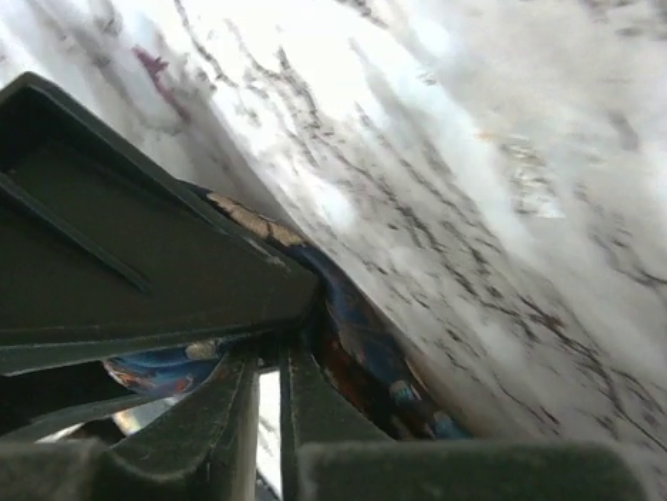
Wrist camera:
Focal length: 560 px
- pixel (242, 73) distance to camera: 11.9 cm
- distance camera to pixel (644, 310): 7.4 cm
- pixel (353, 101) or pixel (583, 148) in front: pixel (583, 148)
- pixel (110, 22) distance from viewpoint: 15.8 cm
